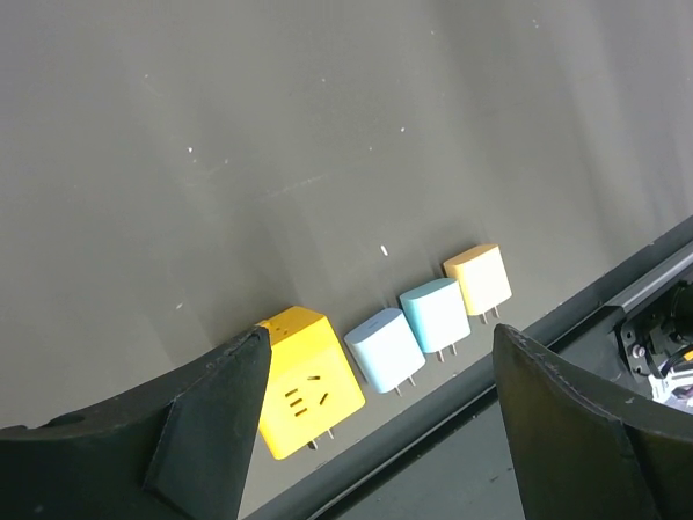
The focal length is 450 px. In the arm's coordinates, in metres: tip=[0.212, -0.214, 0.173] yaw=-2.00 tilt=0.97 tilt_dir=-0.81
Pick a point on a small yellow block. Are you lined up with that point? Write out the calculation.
Small yellow block: pixel (478, 269)
Where the gripper would land if lowered straight down: (265, 308)
Offset right in the picture ≈ 0.151 m
Offset up in the picture ≈ 0.025 m
Picture right, in the arm's axes = (cos(yaw), sin(yaw)) = (cos(-2.00), sin(-2.00)) = (-0.416, -0.909)
Picture up, in the arm's axes = (-sin(yaw), cos(yaw)) = (0.909, -0.416)
Move = offset right × picture right + offset up × picture up = 0.151 × (-0.416, -0.909) + 0.025 × (0.909, -0.416) = (-0.040, -0.148) m
Target = tip + move = (0.212, -0.214) + (-0.040, -0.148) = (0.172, -0.362) m
Distance to move = √((-0.040)² + (-0.148)²) = 0.153 m
Lined up (within 0.02 m)? 0.153 ≥ 0.02, so no
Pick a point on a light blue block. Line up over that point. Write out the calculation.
Light blue block: pixel (383, 344)
Where the gripper would land if lowered straight down: (265, 308)
Offset right in the picture ≈ 0.072 m
Offset up in the picture ≈ -0.024 m
Picture right, in the arm's axes = (cos(yaw), sin(yaw)) = (cos(-2.00), sin(-2.00)) = (-0.416, -0.909)
Picture up, in the arm's axes = (-sin(yaw), cos(yaw)) = (0.909, -0.416)
Move = offset right × picture right + offset up × picture up = 0.072 × (-0.416, -0.909) + (-0.024) × (0.909, -0.416) = (-0.052, -0.055) m
Target = tip + move = (0.212, -0.214) + (-0.052, -0.055) = (0.160, -0.269) m
Distance to move = √((-0.052)² + (-0.055)²) = 0.076 m
Lined up to begin with (within 0.02 m)? 0.076 ≥ 0.02, so no
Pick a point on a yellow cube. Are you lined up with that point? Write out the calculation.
Yellow cube: pixel (313, 393)
Where the gripper would land if lowered straight down: (265, 308)
Offset right in the picture ≈ 0.012 m
Offset up in the picture ≈ -0.043 m
Picture right, in the arm's axes = (cos(yaw), sin(yaw)) = (cos(-2.00), sin(-2.00)) = (-0.416, -0.909)
Picture up, in the arm's axes = (-sin(yaw), cos(yaw)) = (0.909, -0.416)
Move = offset right × picture right + offset up × picture up = 0.012 × (-0.416, -0.909) + (-0.043) × (0.909, -0.416) = (-0.044, 0.007) m
Target = tip + move = (0.212, -0.214) + (-0.044, 0.007) = (0.168, -0.207) m
Distance to move = √((-0.044)² + 0.007²) = 0.045 m
Lined up (within 0.02 m)? 0.045 ≥ 0.02, so no
